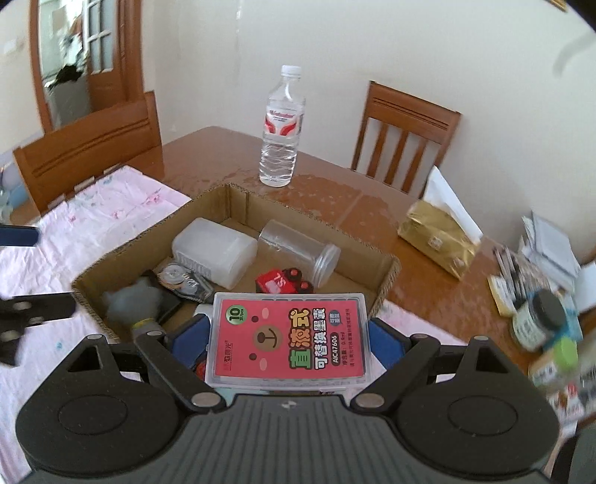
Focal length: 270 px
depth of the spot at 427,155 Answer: The depth is 38.3 inches.
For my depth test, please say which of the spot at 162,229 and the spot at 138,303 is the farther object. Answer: Looks like the spot at 162,229.
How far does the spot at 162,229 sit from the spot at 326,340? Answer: roughly 9.8 inches
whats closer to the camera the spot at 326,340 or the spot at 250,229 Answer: the spot at 326,340
